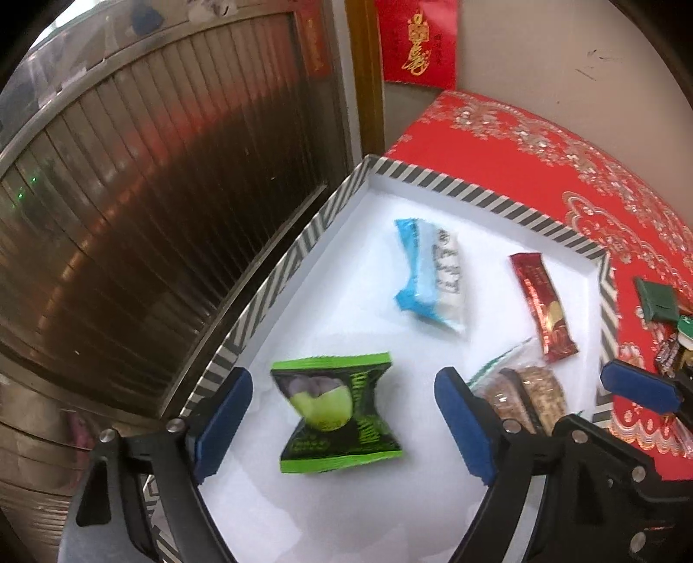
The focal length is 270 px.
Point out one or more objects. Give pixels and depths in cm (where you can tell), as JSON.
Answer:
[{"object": "clear-wrapped cookie", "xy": [528, 394]}, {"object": "blue-white packet", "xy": [433, 272], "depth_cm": 15.1}, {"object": "green snack packet", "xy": [338, 411], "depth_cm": 11.3}, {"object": "ribbed metal shutter", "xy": [151, 195], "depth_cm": 24.3}, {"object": "dark green packet", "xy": [655, 298]}, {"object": "red envelope", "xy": [420, 39]}]

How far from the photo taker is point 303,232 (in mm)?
161

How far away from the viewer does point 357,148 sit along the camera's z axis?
1.944ft

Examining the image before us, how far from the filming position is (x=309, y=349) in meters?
0.161

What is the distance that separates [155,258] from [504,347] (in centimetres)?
38.5

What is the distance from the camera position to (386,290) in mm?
176

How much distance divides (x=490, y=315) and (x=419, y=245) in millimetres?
68

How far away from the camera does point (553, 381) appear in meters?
0.111

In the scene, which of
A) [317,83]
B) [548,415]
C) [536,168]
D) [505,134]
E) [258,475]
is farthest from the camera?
[317,83]

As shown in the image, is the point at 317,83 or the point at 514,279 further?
the point at 317,83

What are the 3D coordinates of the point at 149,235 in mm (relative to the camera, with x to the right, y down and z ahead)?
(-241, -79, 262)

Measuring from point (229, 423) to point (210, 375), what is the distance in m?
0.053

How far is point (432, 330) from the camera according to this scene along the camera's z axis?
0.520ft

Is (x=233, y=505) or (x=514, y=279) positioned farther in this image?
(x=514, y=279)

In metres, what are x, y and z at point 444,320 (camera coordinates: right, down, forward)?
(0.059, 0.013, 0.146)

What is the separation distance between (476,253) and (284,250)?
39.2 cm

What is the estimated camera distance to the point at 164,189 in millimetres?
255

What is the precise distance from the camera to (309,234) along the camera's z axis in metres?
0.169
